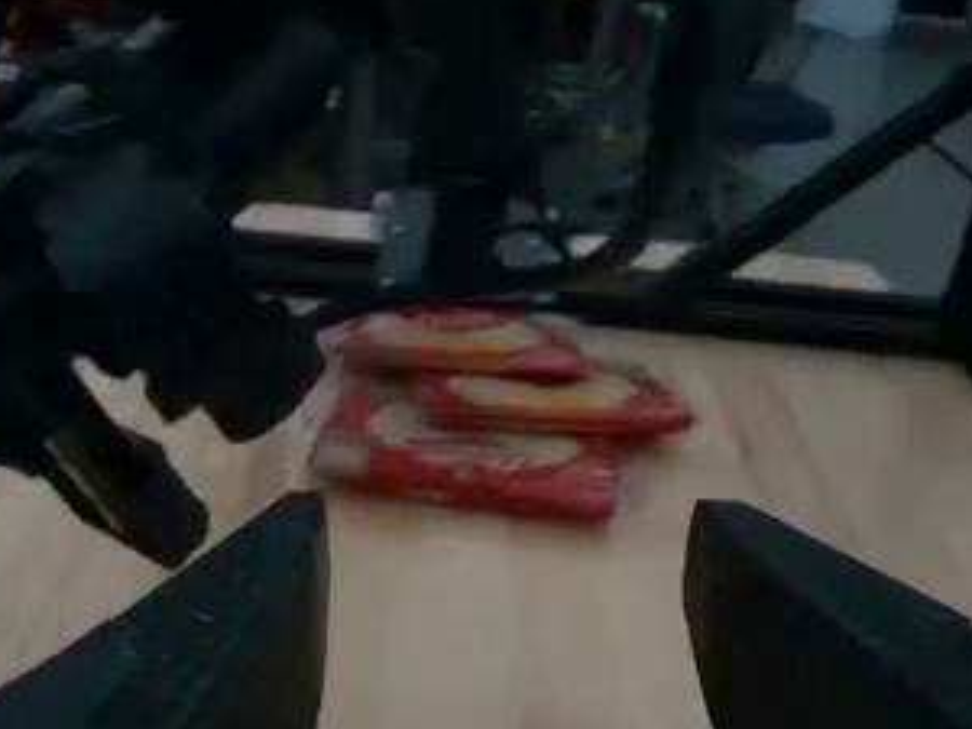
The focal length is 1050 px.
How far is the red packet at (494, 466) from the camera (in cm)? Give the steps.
Real span ≈ 16.0 cm
Edge pixels: (326, 425), (615, 497)
Span in the image = √((615 − 326)² + (497 − 425)²) = 298 px
Distance = focal length × real span / span in the image = 1050 × 16.0 / 298 = 56.4 cm
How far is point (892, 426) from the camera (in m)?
0.674
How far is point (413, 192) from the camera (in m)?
0.785
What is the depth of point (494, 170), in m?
0.708
